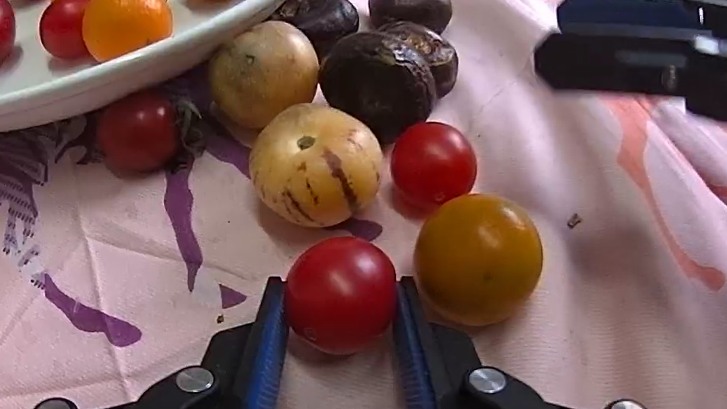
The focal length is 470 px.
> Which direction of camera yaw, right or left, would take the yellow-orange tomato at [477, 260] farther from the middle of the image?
left
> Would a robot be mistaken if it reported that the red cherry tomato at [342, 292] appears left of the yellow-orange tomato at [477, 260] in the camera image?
no
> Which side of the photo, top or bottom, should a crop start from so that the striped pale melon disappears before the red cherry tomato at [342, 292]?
top
